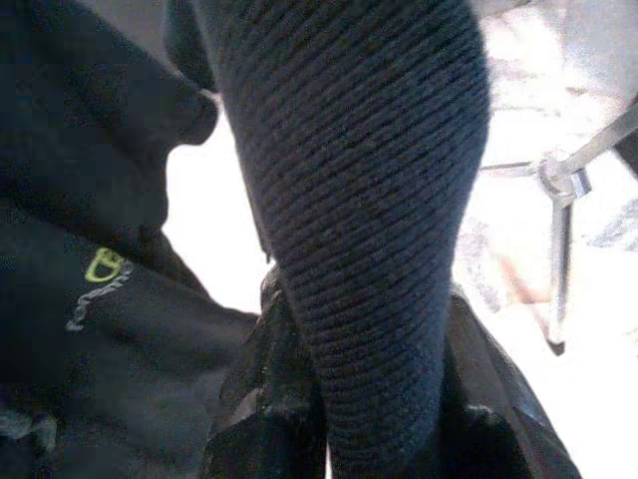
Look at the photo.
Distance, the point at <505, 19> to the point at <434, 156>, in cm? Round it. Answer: 126 centimetres.
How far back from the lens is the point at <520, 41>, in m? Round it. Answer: 1.03 metres.
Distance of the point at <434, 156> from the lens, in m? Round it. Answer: 0.05 metres.
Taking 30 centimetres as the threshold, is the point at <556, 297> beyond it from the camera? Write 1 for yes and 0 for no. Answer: 1
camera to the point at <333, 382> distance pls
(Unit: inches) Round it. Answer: 2 inches.
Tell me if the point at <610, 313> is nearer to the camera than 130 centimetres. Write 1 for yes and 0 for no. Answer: 1
